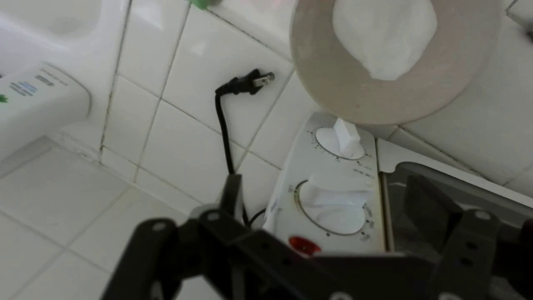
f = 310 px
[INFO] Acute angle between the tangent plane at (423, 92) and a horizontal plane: 63°
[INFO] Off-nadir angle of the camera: 33°
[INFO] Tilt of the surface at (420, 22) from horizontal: 8°
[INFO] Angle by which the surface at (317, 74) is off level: 61°
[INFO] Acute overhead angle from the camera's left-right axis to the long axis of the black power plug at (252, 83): 24°
